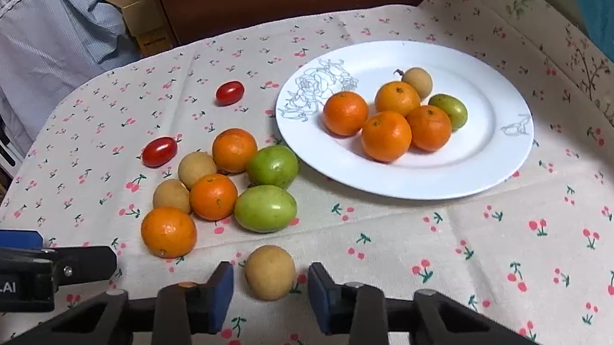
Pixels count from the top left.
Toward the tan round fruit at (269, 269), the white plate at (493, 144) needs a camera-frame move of 15.5 cm to the left, 6.9 cm down and 3.9 cm back.
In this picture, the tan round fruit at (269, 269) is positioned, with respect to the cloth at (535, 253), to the left.
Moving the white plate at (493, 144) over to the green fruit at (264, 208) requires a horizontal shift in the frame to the left.
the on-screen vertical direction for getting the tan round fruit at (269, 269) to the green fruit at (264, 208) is up
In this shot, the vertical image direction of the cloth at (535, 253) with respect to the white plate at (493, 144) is down.
